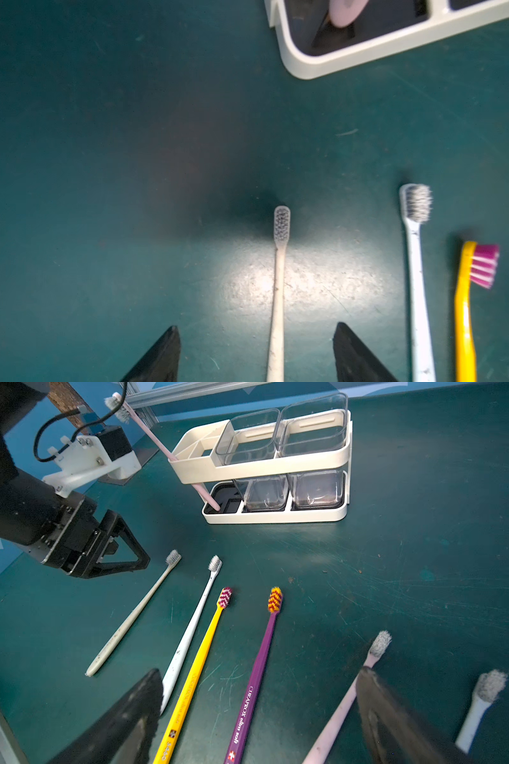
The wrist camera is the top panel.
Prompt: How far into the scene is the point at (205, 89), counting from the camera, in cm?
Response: 13.3 cm

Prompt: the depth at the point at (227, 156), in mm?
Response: 137 mm

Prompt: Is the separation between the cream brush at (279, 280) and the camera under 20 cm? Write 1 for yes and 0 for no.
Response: 1

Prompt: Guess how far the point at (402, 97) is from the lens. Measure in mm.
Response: 126 mm

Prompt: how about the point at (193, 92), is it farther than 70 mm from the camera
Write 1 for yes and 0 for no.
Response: 1

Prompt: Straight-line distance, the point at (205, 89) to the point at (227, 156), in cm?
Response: 3.8 cm

